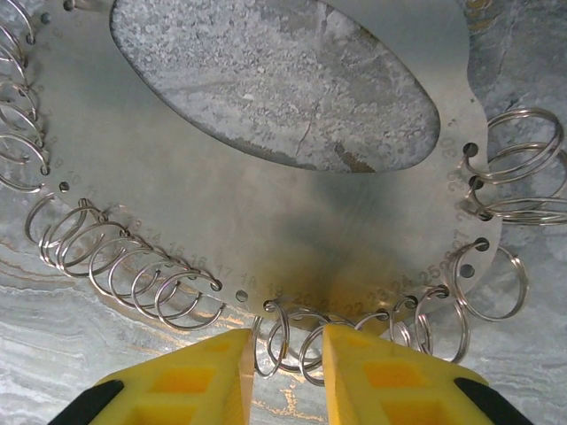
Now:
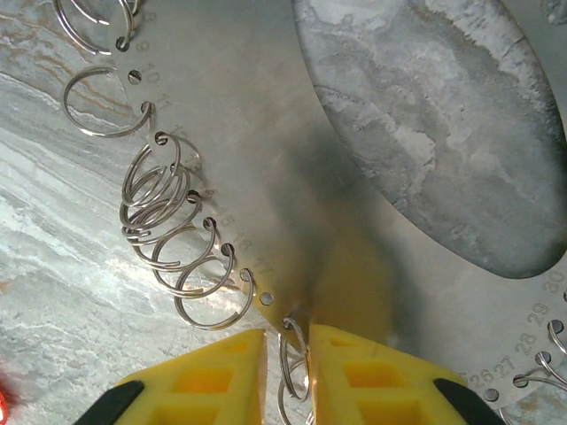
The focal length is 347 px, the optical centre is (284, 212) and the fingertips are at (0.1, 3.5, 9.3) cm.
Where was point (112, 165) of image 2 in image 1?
[55, 321]
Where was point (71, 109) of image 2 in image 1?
[14, 289]
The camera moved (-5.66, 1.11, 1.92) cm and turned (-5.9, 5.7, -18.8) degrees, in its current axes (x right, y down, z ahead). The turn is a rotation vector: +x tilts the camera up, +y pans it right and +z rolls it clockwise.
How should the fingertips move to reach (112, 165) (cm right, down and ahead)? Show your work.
Match in image 1: (55, 321)
Lens distortion: small
Corrected for the turn = (55, 321) rotated by (5.9, -5.7, 18.8) degrees = (-13, 201)
Parallax in x = -13 - 112 = -125 px
Pixels from centre = -13 - 284 = -297 px
Depth = (focal length × move right - pixels from centre × move ahead) / parallax = (347 × (-5.66) - (-297) × 1.92) / (-125) = (-1964.02 - (-570.24)) / (-125) = -1393.78 / (-125) = 11.2 cm
Right of the camera = (x - centre x) × depth / focal length = (112 - 284) × 11.2 / 347 = -5.6 cm
Down from the camera = (y - centre y) × depth / focal length = (165 - 212) × 11.2 / 347 = -1.5 cm
Offset = (right, down, depth) - fingertips = (-5.6, -1.5, 11.2) - (0.1, 3.5, 9.3) = (-5.7, -5.0, 1.9) cm
Between the fingers? no
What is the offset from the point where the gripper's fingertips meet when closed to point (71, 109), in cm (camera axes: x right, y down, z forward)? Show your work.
Match in image 1: (14, 289)
Lens distortion: small
Corrected for the turn = (14, 289) rotated by (5.9, -5.7, 18.8) degrees = (-50, 154)
Parallax in x = -50 - 71 = -121 px
Pixels from centre = -50 - 284 = -334 px
Depth = (focal length × move right - pixels from centre × move ahead) / parallax = (347 × (-5.66) - (-334) × 1.92) / (-121) = (-1964.02 - (-641.28)) / (-121) = -1322.74 / (-121) = 10.9 cm
Right of the camera = (x - centre x) × depth / focal length = (71 - 284) × 10.9 / 347 = -6.7 cm
Down from the camera = (y - centre y) × depth / focal length = (109 - 212) × 10.9 / 347 = -3.2 cm
Offset = (right, down, depth) - fingertips = (-6.7, -3.2, 10.9) - (0.1, 3.5, 9.3) = (-6.8, -6.7, 1.6) cm
Between the fingers? no
